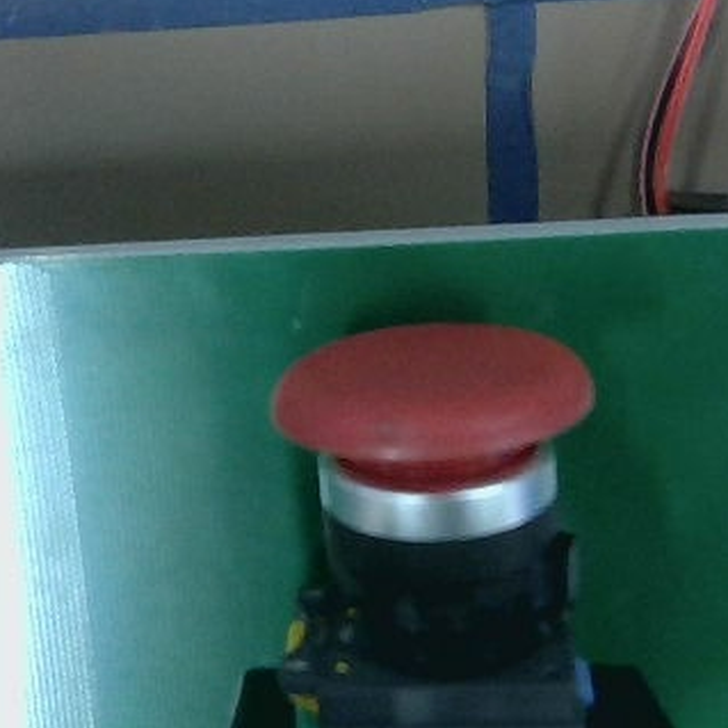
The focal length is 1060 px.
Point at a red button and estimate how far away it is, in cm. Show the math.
Location: (418, 405)
Endpoints: (274, 407), (589, 407)
Size in pixels = 589 - 274 = 315 px
Actual size ≈ 4.0 cm
Depth = focal length * actual size / size in pixels = 1060 * 4.0 / 315 = 13.5 cm
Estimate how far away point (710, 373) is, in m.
0.149
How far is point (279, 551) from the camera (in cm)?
15.8
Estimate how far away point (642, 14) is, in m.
0.209
